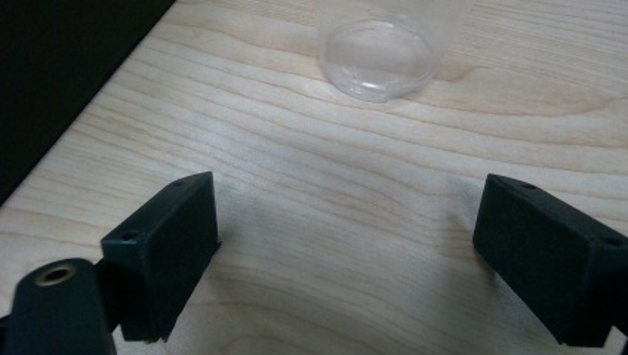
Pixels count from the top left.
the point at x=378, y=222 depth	104 mm.
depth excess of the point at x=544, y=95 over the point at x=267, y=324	38 mm.
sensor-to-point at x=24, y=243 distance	101 mm.
